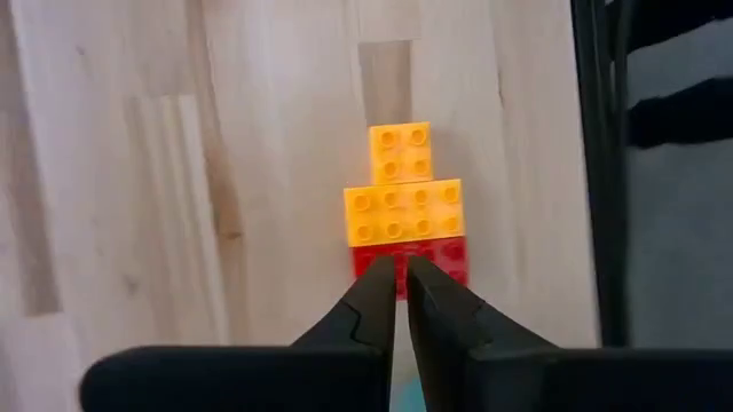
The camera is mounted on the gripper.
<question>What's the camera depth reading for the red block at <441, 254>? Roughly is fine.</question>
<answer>20 cm</answer>
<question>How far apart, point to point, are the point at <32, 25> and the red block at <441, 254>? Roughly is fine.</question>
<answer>25 cm</answer>
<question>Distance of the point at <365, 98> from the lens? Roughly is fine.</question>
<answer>22 cm</answer>
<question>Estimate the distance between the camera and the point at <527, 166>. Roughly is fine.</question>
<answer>23 cm</answer>
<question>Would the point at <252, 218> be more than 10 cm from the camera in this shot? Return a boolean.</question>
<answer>true</answer>
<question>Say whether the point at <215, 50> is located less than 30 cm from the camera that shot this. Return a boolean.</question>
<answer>true</answer>
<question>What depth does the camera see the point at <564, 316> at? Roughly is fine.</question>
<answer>24 cm</answer>
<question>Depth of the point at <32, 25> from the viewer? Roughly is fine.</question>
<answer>20 cm</answer>
